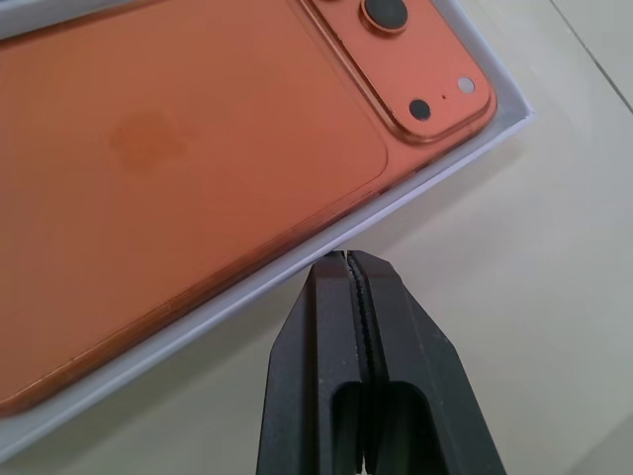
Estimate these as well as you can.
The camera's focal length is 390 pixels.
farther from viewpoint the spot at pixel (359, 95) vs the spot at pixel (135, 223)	The spot at pixel (359, 95).
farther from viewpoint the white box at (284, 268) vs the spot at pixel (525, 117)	The spot at pixel (525, 117).
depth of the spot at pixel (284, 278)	9 centimetres.
